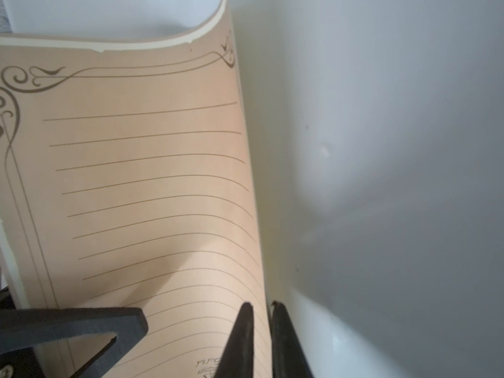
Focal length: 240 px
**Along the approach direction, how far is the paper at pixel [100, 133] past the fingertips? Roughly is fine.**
4 cm

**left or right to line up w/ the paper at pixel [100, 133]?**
Left

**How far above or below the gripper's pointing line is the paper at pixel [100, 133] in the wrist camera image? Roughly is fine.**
Up: 5 cm

